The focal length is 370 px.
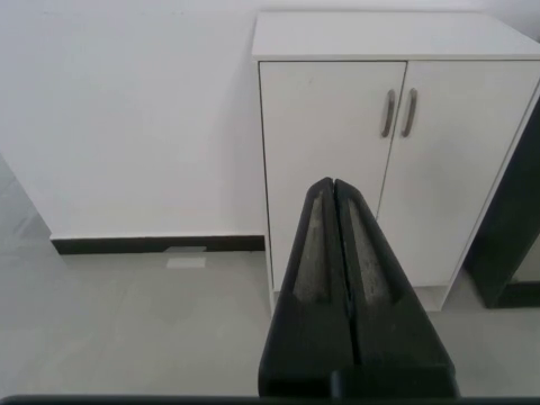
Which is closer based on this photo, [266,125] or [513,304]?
[266,125]

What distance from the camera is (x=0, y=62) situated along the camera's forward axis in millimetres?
815

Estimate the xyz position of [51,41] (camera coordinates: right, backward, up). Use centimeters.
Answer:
(-43.8, -78.3, 32.5)

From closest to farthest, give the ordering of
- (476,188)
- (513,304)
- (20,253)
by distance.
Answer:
(476,188), (513,304), (20,253)

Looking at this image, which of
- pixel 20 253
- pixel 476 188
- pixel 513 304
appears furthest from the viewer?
pixel 20 253

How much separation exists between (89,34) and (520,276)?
3.683 ft

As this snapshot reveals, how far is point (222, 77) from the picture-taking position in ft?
2.696

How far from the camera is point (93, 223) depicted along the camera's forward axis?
1114 millimetres

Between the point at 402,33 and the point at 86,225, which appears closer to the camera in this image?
the point at 402,33

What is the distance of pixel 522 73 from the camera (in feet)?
1.819

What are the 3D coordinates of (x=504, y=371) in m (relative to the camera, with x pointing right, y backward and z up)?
(0.574, -0.840, -0.415)

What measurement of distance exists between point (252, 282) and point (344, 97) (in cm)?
66.0

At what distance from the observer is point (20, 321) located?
1.026 m

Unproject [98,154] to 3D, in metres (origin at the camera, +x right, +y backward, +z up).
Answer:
(-0.424, -0.957, 0.119)

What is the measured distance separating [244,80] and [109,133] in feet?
1.175

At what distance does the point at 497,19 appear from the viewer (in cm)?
72.9

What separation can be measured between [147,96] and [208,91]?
136 millimetres

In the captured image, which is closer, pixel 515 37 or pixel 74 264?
pixel 515 37

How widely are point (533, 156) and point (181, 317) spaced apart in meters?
0.956

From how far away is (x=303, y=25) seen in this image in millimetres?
661

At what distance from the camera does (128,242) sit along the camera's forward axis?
1157mm

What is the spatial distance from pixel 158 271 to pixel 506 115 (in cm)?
97.5

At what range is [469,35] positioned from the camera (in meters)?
0.610
